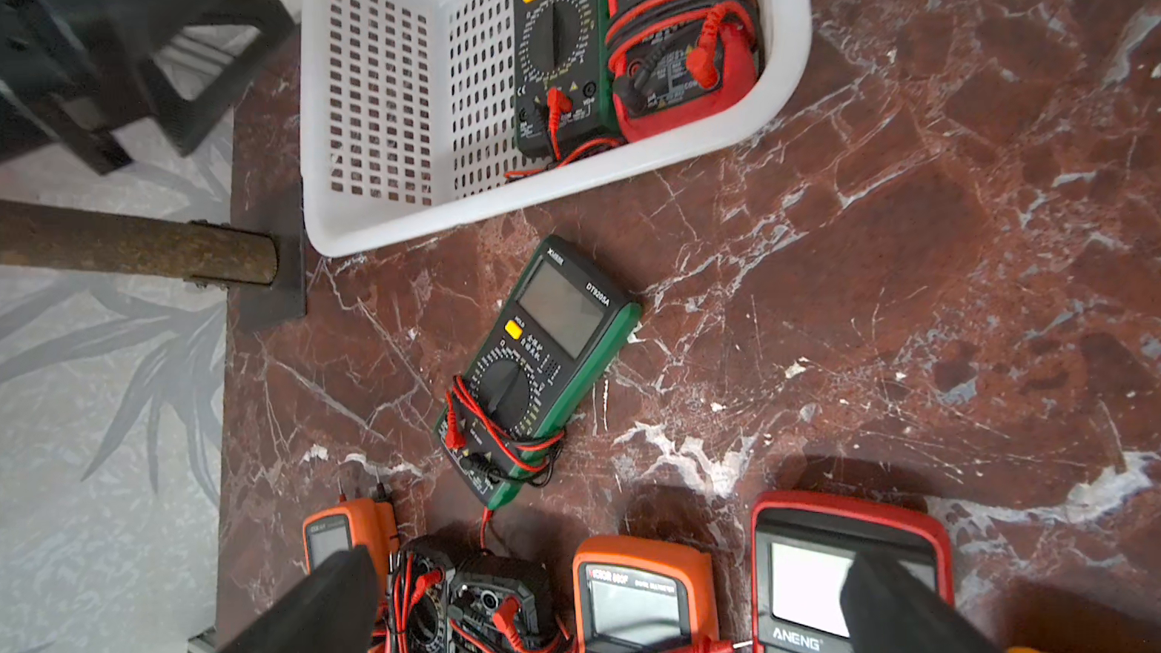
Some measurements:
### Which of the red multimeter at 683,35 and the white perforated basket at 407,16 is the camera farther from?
The white perforated basket

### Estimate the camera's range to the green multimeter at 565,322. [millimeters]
334 mm

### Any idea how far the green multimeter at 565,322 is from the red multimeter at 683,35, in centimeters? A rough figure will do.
18 cm

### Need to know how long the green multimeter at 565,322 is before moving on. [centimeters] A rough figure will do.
16 cm

